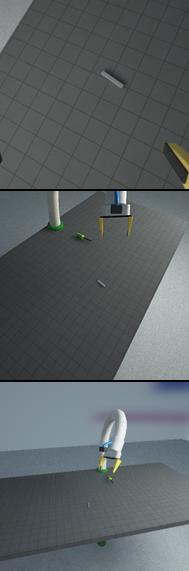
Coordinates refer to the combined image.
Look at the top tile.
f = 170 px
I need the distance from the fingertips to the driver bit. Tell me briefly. The driver bit sits 7.9 inches from the gripper's fingertips.
